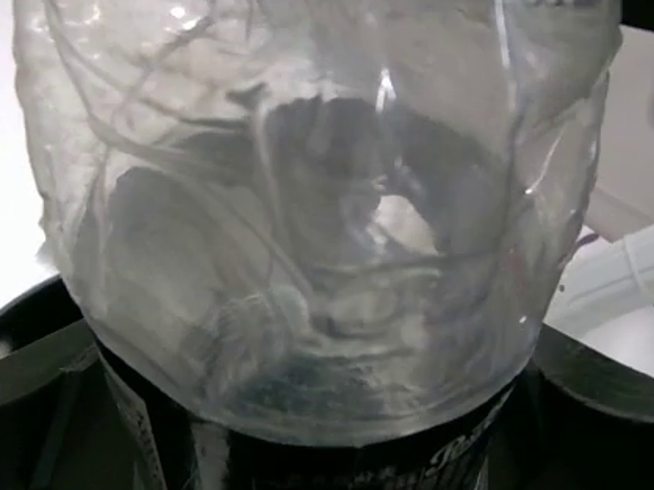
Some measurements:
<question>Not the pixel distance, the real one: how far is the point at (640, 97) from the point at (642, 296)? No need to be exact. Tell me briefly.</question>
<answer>That's roughly 34cm.</answer>
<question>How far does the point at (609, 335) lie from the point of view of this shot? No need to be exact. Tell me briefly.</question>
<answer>Maybe 77cm.</answer>
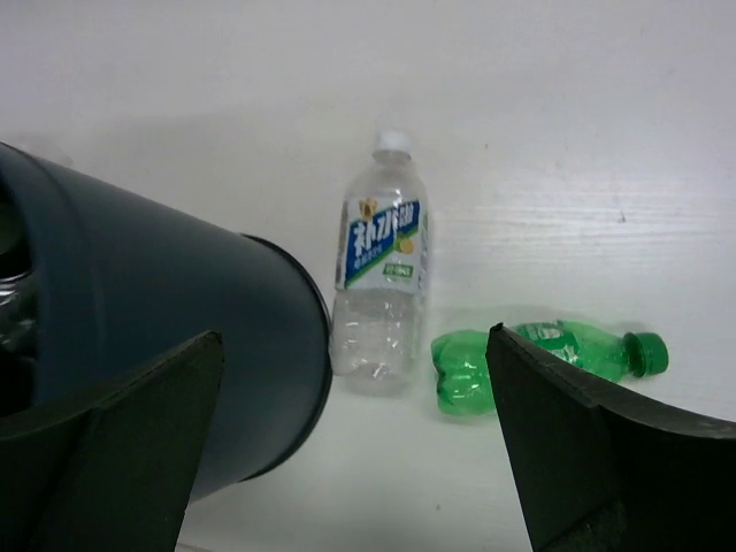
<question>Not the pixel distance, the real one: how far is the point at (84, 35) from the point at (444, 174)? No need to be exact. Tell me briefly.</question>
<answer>That's roughly 48cm.</answer>
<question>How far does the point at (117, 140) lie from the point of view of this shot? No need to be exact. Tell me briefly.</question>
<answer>Maybe 50cm.</answer>
